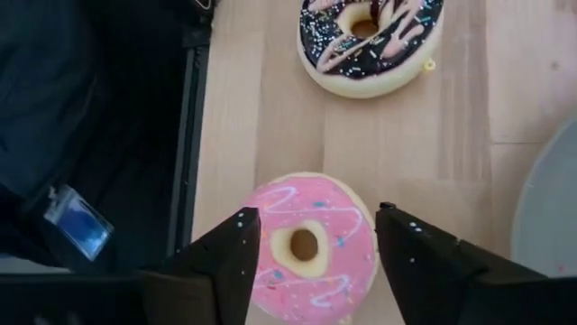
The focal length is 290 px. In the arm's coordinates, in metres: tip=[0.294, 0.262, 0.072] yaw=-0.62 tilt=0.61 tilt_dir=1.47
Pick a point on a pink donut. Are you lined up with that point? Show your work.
Pink donut: pixel (311, 248)
Spot straight below the gripper: (338, 212)
Error right in the image ≈ -0.018 m
Error up in the image ≈ -0.021 m
Image right, in the arm's axes = (cos(yaw), sin(yaw)) = (cos(-0.62), sin(-0.62)) = (0.814, -0.581)
Image up, in the arm's axes = (-sin(yaw), cos(yaw)) = (0.581, 0.814)
Move = error right × image right + error up × image up = -0.018 × (0.814, -0.581) + (-0.021) × (0.581, 0.814) = (-0.027, -0.007) m
Goal = tip + move = (0.294, 0.262) + (-0.027, -0.007) = (0.267, 0.255) m
Length of the move = √((-0.027)² + (-0.007)²) = 0.028 m
Lined up (within 0.02 m)? 0.028 ≥ 0.02, so no
